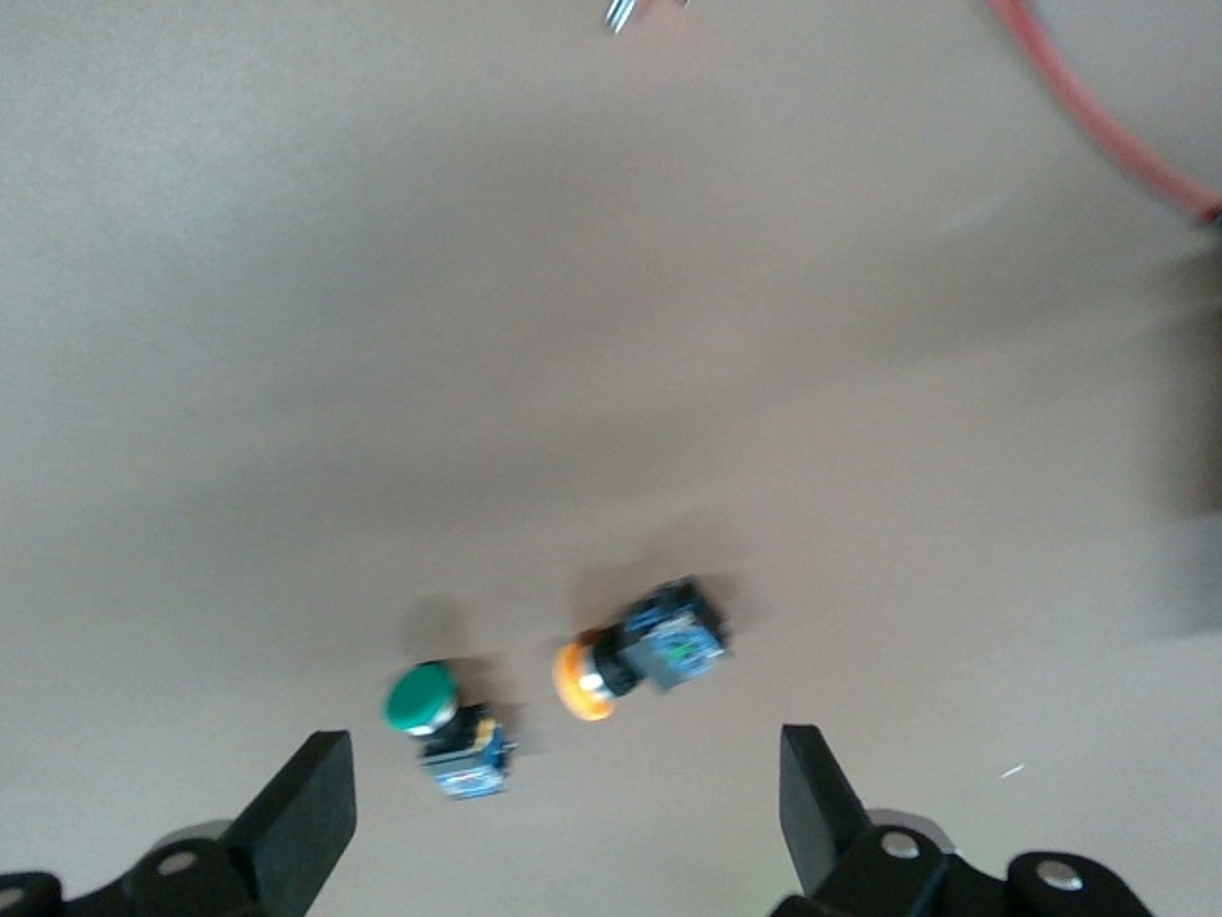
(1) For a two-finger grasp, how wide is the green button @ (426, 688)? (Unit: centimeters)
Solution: Just about 3.7 centimeters.
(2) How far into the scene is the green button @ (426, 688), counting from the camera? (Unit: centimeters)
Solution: It's about 37.8 centimeters away.
